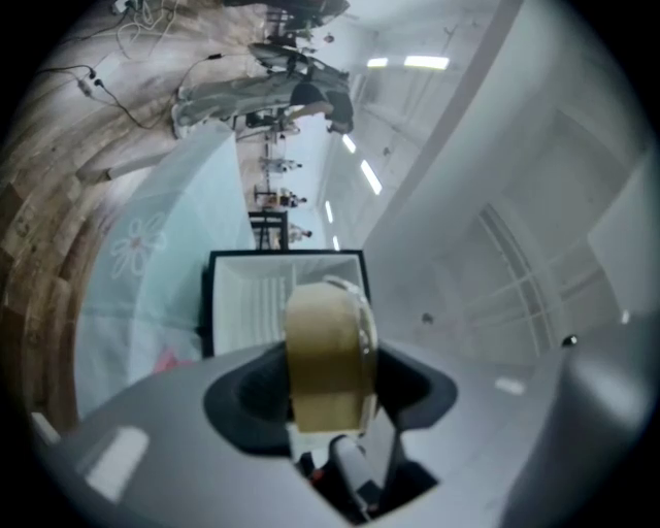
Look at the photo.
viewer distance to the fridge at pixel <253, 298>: 53 centimeters.
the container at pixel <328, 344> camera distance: 8 centimeters.
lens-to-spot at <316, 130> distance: 338 centimeters.
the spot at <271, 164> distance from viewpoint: 381 centimeters.
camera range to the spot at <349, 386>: 7 centimeters.
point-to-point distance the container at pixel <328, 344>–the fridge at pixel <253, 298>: 55 centimeters.
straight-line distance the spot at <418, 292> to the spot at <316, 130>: 459 centimeters.
